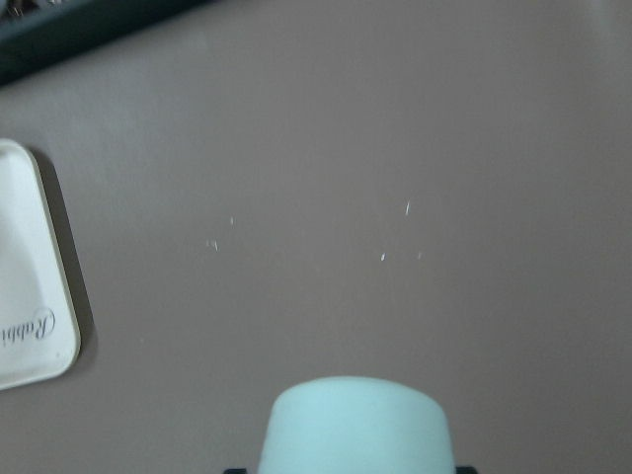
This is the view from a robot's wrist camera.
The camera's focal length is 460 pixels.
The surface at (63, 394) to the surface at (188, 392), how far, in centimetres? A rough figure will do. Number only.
13
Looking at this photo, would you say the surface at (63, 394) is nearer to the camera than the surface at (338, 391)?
nope
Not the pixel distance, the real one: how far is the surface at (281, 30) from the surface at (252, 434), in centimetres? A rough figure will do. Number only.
34
